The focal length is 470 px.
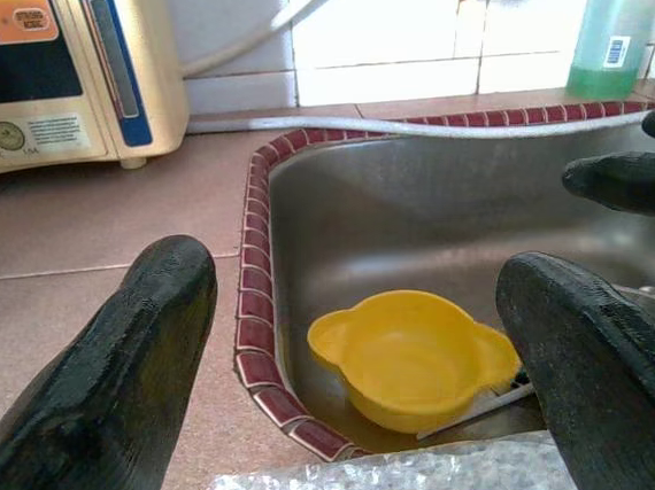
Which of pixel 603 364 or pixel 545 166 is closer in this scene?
pixel 603 364

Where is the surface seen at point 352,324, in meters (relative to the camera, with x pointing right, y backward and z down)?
(0.019, -0.349, 0.059)

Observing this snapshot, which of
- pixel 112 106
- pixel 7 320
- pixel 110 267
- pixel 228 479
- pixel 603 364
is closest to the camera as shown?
pixel 603 364

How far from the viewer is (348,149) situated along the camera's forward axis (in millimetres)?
411

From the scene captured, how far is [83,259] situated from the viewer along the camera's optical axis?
254 millimetres

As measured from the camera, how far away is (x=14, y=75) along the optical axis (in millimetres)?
276

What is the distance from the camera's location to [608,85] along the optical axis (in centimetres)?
44.6

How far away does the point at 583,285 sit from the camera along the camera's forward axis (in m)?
0.08

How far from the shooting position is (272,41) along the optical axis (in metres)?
0.44

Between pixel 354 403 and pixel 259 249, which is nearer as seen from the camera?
pixel 259 249

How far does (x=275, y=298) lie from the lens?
234 mm

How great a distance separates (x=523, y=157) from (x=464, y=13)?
0.15 metres

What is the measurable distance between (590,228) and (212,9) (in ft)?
1.40

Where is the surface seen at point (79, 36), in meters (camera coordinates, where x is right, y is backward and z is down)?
(-0.145, -0.273, -0.122)

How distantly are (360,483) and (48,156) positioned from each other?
0.29m

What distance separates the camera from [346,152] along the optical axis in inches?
16.16

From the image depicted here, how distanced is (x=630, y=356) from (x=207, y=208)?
267mm

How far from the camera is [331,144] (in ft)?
1.34

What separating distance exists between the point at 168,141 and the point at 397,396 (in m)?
0.23

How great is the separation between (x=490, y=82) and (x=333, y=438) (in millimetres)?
442

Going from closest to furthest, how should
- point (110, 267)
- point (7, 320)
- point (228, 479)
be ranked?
point (228, 479), point (7, 320), point (110, 267)

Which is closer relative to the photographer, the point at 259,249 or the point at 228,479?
the point at 228,479

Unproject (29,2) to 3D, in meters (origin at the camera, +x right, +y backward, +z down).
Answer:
(-0.166, -0.261, -0.135)
